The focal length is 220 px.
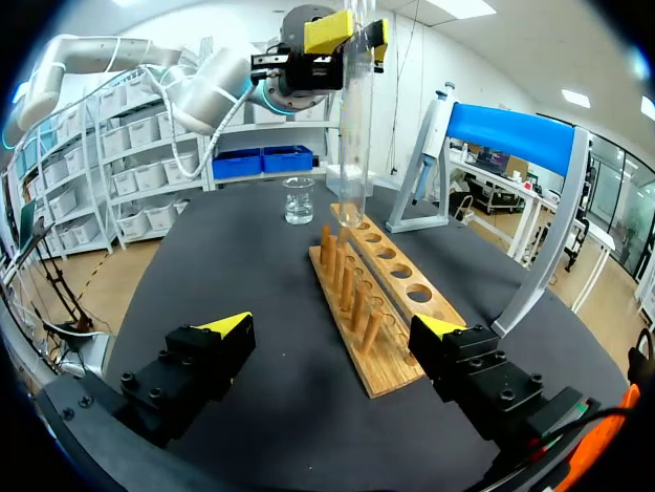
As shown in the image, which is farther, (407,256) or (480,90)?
(480,90)

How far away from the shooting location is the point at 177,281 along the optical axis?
0.285 metres

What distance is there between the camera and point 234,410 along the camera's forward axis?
144 millimetres

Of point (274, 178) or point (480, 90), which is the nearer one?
point (274, 178)

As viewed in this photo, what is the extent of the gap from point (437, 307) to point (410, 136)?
2858 mm

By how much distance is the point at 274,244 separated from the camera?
383mm

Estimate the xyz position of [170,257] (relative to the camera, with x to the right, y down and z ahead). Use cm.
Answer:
(-29.1, 2.4, 33.5)

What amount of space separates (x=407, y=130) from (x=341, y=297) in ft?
9.119

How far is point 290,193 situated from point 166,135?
175.8cm

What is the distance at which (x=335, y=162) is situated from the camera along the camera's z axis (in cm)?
227.2

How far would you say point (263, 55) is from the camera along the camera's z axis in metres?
0.139

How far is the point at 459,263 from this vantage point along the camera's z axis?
33.6 centimetres

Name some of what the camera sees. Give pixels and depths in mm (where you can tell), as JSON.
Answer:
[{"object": "pipette", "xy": [434, 129], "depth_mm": 287}, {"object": "beaker", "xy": [300, 201]}]

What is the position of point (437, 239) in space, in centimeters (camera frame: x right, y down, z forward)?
(22.1, -1.1, 40.6)

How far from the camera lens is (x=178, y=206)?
5.476 ft

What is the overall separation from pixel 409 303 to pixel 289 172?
1750 millimetres

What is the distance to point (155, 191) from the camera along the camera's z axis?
147.2 centimetres
